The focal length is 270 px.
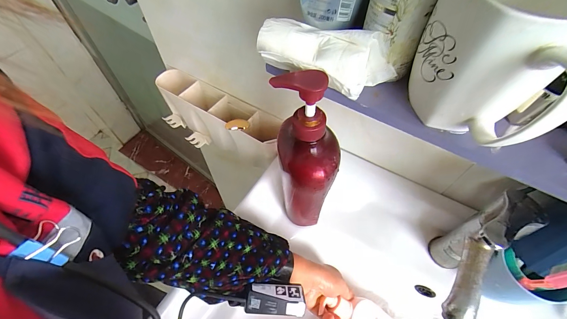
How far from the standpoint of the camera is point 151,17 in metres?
0.497

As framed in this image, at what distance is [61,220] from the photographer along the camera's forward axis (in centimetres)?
16.4

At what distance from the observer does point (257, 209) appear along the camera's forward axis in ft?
1.434

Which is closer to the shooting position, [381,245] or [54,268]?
[54,268]

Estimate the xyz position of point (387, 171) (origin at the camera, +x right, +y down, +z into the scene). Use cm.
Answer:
(17.0, 2.0, 44.3)

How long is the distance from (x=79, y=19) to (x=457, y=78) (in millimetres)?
1353

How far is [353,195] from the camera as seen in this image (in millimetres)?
461

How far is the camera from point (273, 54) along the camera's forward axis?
246 millimetres

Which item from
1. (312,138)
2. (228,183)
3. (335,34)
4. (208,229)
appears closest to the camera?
(335,34)

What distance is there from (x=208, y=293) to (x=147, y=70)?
1.098m

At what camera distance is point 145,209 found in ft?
0.895

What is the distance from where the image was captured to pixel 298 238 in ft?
1.479

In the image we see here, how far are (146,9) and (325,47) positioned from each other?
1.382ft

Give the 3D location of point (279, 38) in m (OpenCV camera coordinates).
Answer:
(-0.003, -0.111, 0.249)

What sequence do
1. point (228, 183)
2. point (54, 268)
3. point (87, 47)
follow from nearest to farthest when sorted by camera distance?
point (54, 268) → point (228, 183) → point (87, 47)

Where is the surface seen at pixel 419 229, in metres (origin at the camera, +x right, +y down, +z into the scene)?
(0.217, 0.111, 0.430)

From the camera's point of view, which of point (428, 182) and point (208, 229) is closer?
point (208, 229)

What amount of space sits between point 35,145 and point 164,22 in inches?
15.52

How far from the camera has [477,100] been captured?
187 mm

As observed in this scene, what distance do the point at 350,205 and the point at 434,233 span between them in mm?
133

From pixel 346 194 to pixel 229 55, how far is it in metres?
0.310

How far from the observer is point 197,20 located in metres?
0.444

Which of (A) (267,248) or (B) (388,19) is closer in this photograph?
(B) (388,19)
